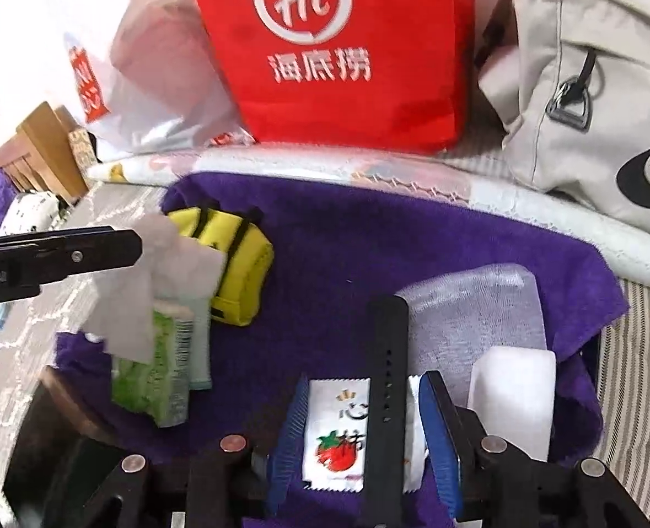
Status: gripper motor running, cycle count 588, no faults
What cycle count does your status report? The cycle count is 588.
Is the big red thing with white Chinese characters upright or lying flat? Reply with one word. Upright
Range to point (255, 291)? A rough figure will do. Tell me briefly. It's about 22 centimetres away.
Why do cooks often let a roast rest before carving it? Resting helps the meat hold on to its juices when it is cut.
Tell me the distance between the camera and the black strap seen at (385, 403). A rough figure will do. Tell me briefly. It's 16 centimetres away.
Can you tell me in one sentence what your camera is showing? My gripper is over a purple cloth holding a strawberry-printed packet, a black strap, a yellow item with black bands, a green packet and a white object, with bags behind it.
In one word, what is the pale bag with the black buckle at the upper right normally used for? Carrying
